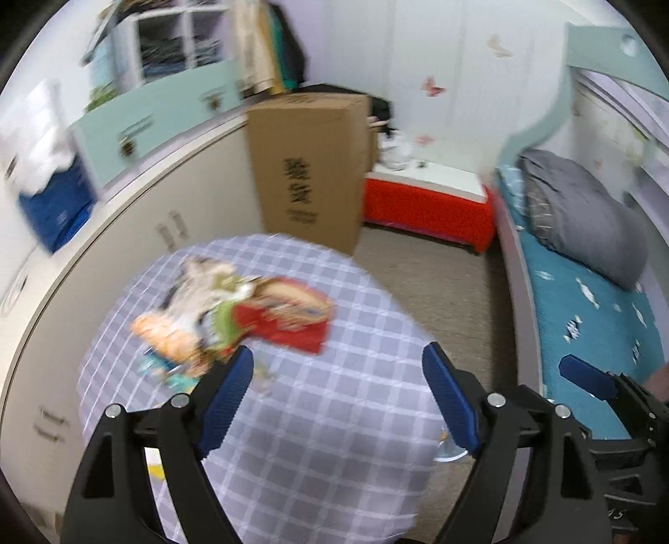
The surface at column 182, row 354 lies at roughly 29.0 cm from the camera.
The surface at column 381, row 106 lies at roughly 113.2 cm from the camera.
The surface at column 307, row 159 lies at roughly 93.6 cm from the camera.
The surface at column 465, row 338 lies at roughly 108.9 cm from the camera.
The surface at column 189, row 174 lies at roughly 71.6 cm from the camera.
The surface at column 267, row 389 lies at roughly 29.2 cm from the camera.
